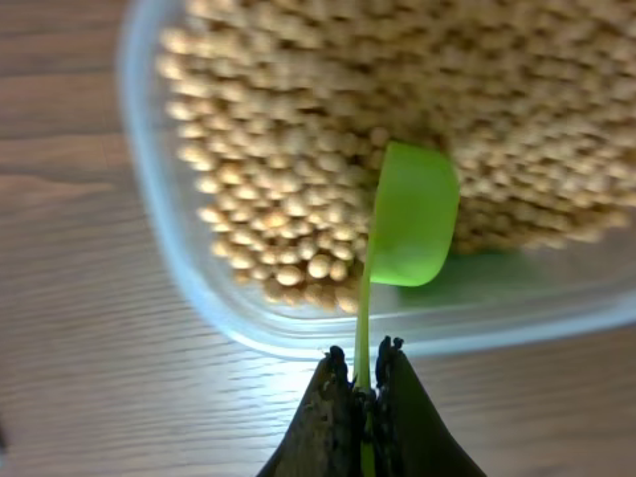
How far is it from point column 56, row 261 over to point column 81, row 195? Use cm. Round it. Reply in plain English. A string stretched from point column 56, row 261 to point column 81, row 195 would measure 4 cm.
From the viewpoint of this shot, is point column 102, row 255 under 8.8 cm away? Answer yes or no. no
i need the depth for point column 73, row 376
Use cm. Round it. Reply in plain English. In camera coordinates, point column 73, row 376 has a depth of 22 cm.
